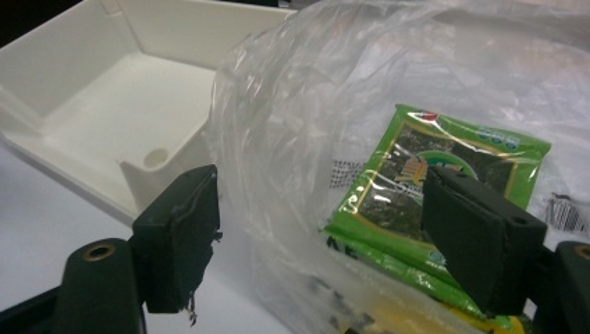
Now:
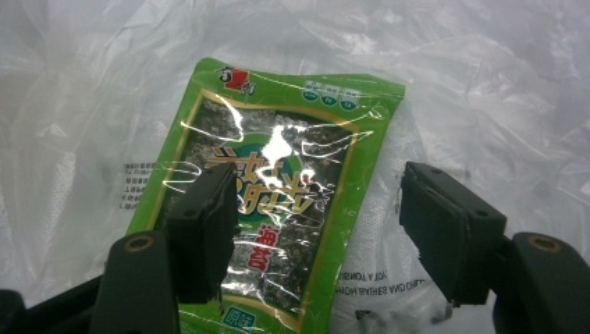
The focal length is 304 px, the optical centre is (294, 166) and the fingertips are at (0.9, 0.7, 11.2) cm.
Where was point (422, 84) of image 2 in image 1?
[563, 144]
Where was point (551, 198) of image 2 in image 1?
out of view
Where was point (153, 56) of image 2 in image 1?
[355, 98]
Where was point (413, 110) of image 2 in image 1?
[555, 161]
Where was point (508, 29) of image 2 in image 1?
out of view
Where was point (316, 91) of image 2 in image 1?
[487, 134]
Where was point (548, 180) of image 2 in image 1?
out of view
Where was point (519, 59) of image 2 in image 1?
out of view
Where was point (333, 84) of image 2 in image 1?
[499, 131]
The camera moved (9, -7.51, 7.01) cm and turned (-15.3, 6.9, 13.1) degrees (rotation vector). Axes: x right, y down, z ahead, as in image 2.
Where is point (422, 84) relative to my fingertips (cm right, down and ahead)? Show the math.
In image 1: (563, 144)
Lens distortion: small
Corrected for the turn = (563, 144) rotated by (15.3, -6.9, -13.1) degrees = (501, 8)
Shift in x = 501 - 422 = 79 px
Pixels from centre = 501 - 294 = 207 px
Depth = (focal length * move right - pixels from centre * move ahead) / shift = (304 * 9 - 207 * 7.01) / 79 = (2736 - 1451.07) / 79 = 1284.93 / 79 = 16.3 cm
Right of the camera = (x - centre x) * depth / focal length = (422 - 294) * 16.3 / 304 = 6.9 cm
Down from the camera = (y - centre y) * depth / focal length = (84 - 166) * 16.3 / 304 = -4.4 cm
From the fingertips = (right, down, depth) - fingertips = (6.9, -4.4, 16.3) - (0.9, 0.7, 11.2) = (6.0, -5.1, 5.1) cm
Between the fingers? no
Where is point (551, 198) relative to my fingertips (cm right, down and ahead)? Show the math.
In image 1: out of view, so can't triangulate
Depth ~ 12.5 cm
Right of the camera = (x - centre x) * depth / focal length = (551 - 294) * 12.5 / 304 = 10.6 cm
Down from the camera = (y - centre y) * depth / focal length = (198 - 166) * 12.5 / 304 = 1.3 cm
From the fingertips = (right, down, depth) - fingertips = (10.6, 1.3, 12.5) - (0.9, 0.7, 11.2) = (9.7, 0.6, 1.3) cm
Between the fingers? no
